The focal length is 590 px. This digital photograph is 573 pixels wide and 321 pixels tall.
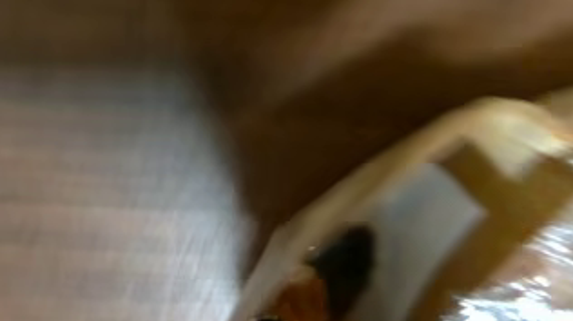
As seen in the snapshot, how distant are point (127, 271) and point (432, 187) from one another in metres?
0.051

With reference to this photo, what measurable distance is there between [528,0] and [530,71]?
10mm

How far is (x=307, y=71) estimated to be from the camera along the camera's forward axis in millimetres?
73

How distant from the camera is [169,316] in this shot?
0.350ft

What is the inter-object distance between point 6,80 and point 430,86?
0.053 m

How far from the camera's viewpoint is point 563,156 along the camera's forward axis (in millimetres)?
83

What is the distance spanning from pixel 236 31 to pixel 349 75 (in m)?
0.015

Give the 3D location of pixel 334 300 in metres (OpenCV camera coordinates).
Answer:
(0.007, 0.022, 0.092)

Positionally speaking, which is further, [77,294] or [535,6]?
[77,294]

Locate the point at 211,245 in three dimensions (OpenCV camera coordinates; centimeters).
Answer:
(-1.2, 1.3, 9.4)

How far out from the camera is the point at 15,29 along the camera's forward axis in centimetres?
6.9

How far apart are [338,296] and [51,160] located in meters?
0.047

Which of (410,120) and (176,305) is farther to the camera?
(176,305)

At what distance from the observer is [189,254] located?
0.095 metres

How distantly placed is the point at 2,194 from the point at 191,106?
0.033 metres

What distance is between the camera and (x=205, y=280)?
3.92 inches

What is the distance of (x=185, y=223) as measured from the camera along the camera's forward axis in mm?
91

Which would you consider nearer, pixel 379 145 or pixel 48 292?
pixel 379 145

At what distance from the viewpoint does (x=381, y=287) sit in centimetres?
9.1

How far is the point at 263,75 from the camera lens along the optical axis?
73mm

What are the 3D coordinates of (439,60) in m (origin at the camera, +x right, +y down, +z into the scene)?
(0.019, -0.012, 0.072)
